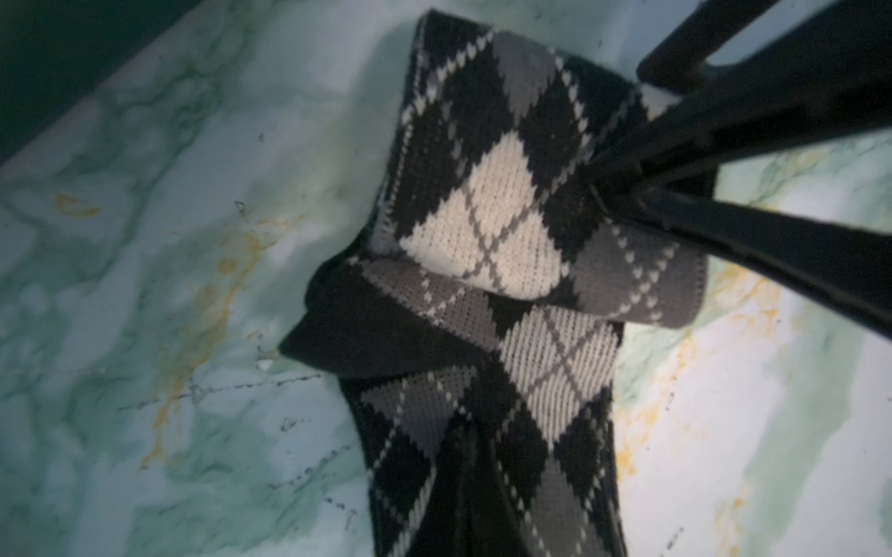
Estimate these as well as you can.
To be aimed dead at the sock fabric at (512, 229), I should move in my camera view up.
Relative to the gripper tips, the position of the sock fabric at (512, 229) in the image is higher.
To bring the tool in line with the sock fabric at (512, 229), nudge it right.
